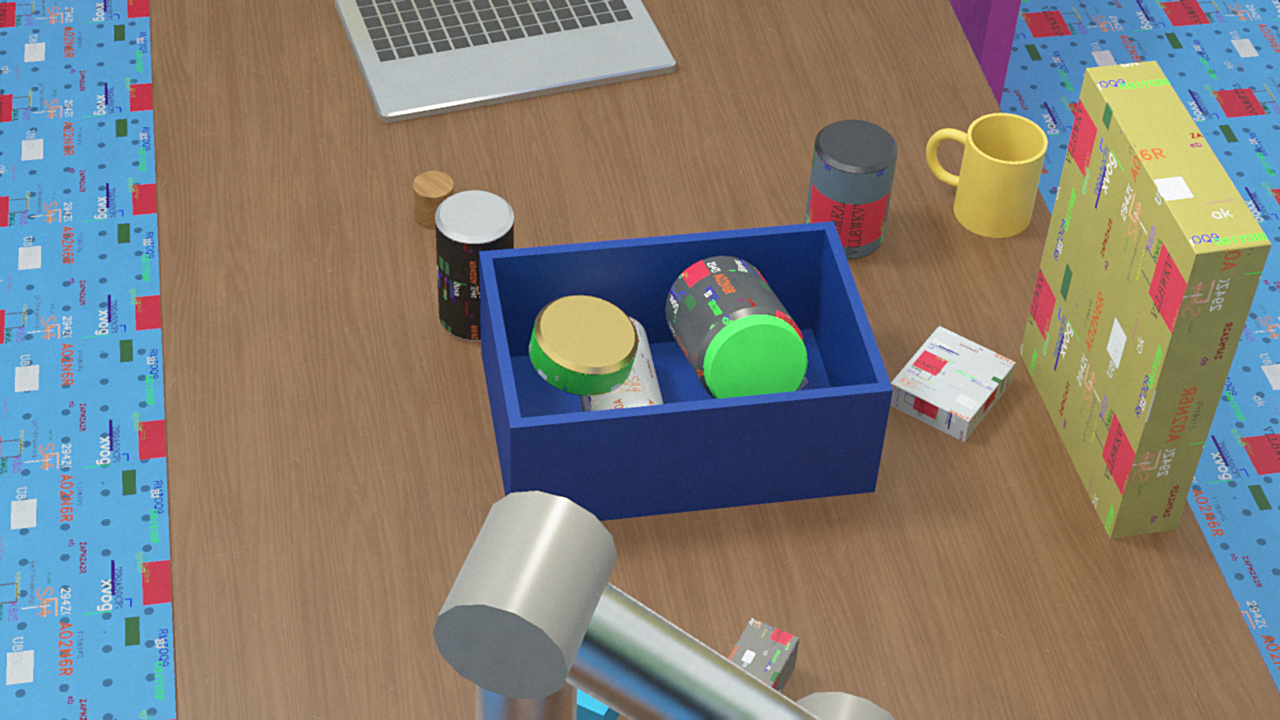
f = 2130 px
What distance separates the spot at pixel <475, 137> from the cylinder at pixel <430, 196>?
0.5 feet
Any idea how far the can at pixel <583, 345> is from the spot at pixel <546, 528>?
1.8 feet
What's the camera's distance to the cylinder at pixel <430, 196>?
6.3 feet
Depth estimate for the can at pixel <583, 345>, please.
5.6 feet
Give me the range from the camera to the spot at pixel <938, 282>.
6.3 feet
